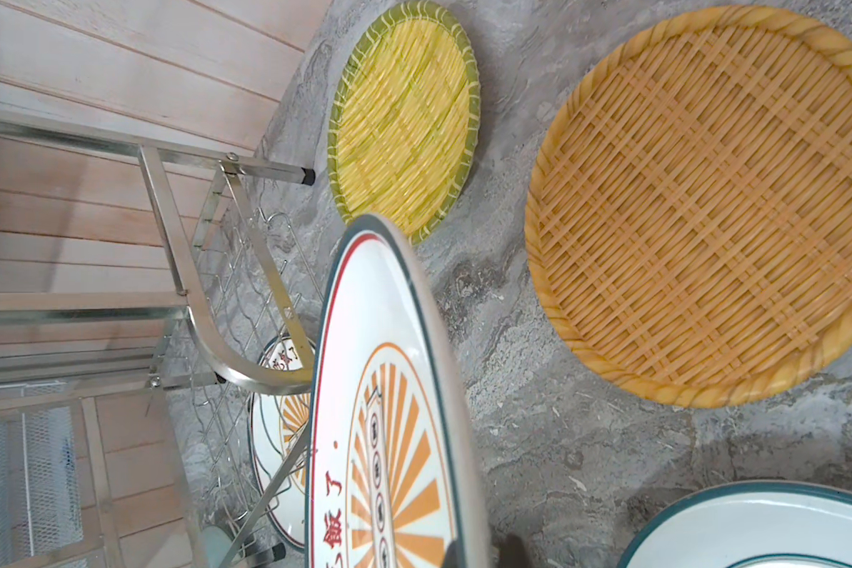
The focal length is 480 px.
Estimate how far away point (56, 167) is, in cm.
53.3
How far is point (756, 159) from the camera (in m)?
0.23
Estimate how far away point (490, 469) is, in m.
0.35
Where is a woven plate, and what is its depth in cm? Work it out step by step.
Position in the image: (722, 211)
Edge pixels: (600, 62), (844, 350)
Size in the image = √((844 - 600)² + (350 - 62)²) = 377 px
Actual size ≈ 17.9 cm
Distance = focal length · actual size / size in the image = 480 · 17.9 / 377 = 22.8 cm
